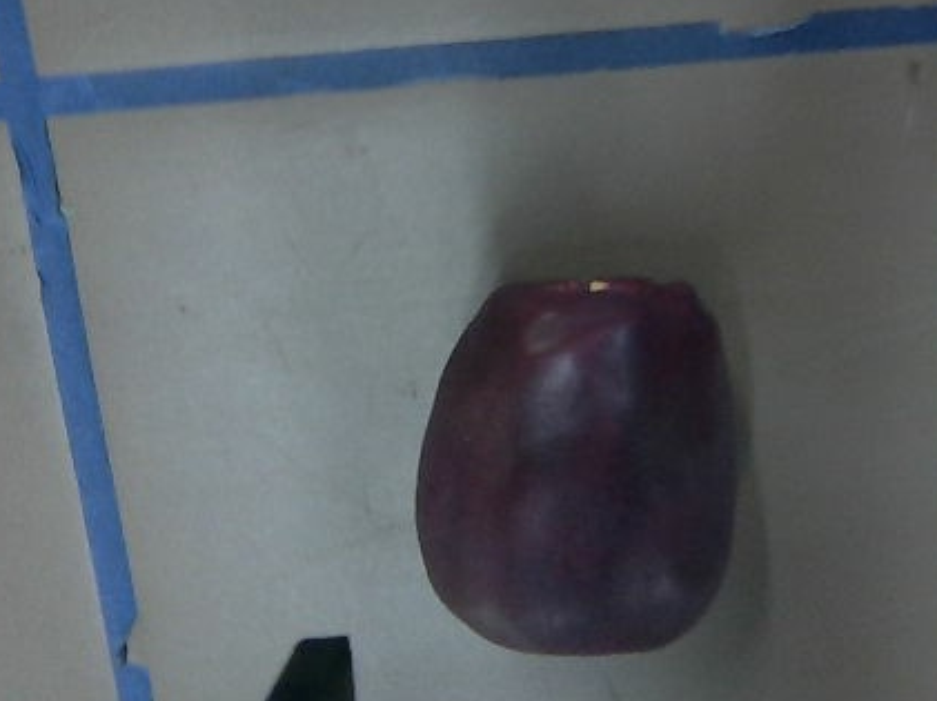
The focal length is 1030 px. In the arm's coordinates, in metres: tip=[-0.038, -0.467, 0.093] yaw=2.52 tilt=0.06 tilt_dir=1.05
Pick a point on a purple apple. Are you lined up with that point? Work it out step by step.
Purple apple: pixel (579, 446)
Where the gripper would land: (640, 504)
Error right in the picture ≈ -0.013 m
Error up in the picture ≈ 0.013 m
Picture right, in the arm's axes = (cos(yaw), sin(yaw)) = (cos(2.52), sin(2.52)) = (-0.813, 0.582)
Picture up, in the arm's axes = (-sin(yaw), cos(yaw)) = (-0.582, -0.813)
Move = error right · picture right + error up · picture up = -0.013 · (-0.813, 0.582) + 0.013 · (-0.582, -0.813) = (0.003, -0.018) m
Goal = tip + move = (-0.038, -0.467) + (0.003, -0.018) = (-0.035, -0.485) m
Distance to move = √(0.003² + (-0.018)²) = 0.018 m
Lined up (within 0.02 m)? 0.018 < 0.02, so yes
